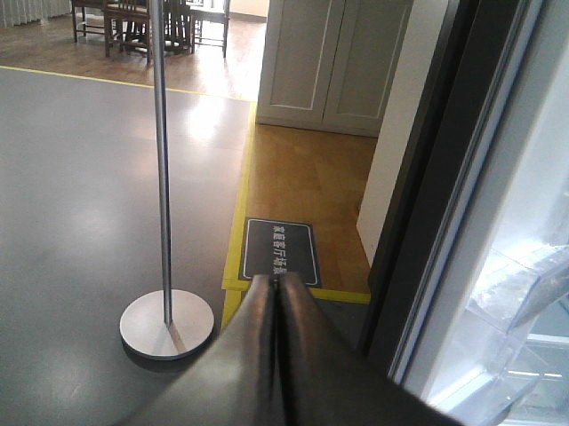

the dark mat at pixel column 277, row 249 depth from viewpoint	1.8 m
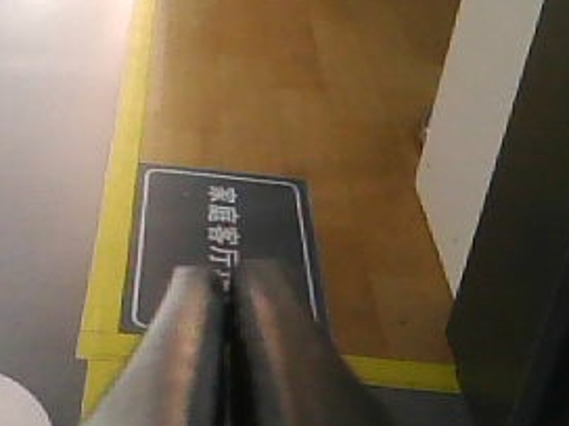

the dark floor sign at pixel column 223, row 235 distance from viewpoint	1.7 m
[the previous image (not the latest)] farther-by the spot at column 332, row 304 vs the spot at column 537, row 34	1.2 m
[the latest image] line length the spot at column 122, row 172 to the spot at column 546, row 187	0.8 m
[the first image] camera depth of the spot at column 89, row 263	1.6 m
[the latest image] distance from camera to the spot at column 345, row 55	2.3 m
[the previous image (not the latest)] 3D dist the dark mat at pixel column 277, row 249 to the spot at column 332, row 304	0.4 m
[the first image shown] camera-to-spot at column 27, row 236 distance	1.7 m
